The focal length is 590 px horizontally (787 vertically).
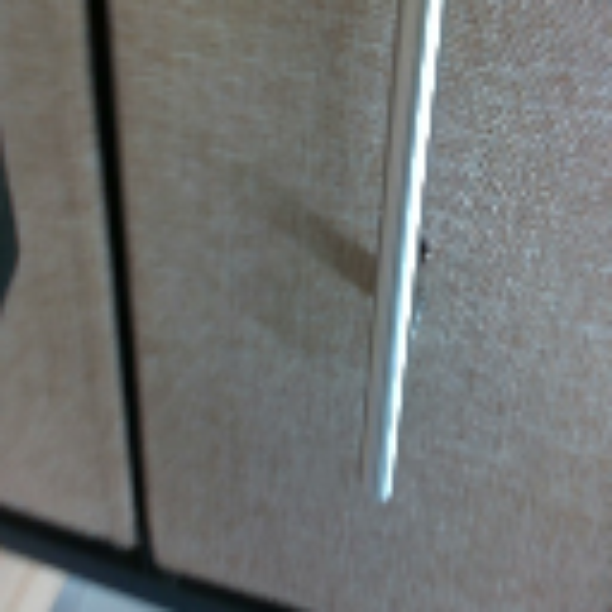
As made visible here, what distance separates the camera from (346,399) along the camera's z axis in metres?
0.225

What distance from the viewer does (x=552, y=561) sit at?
0.230 metres

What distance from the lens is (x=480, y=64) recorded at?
17.6 cm

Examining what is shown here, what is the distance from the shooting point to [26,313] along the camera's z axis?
24.4 cm

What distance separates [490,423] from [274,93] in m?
0.116

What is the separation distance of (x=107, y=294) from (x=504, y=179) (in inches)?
5.90

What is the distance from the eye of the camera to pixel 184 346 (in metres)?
0.232

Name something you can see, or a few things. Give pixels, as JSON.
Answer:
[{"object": "slim silver bar handle", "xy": [399, 241]}]

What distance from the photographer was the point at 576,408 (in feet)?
0.677

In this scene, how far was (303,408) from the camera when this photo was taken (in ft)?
0.756

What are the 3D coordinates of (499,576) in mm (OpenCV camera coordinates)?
(77, 81, 237)

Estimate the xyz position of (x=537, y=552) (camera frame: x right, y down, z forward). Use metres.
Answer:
(0.089, 0.072, 0.230)

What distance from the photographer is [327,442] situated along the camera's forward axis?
233mm

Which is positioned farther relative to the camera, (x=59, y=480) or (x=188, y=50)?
(x=59, y=480)

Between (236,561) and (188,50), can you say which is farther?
(236,561)

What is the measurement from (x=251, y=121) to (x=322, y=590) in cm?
15.5

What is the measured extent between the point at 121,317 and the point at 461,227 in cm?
13.3
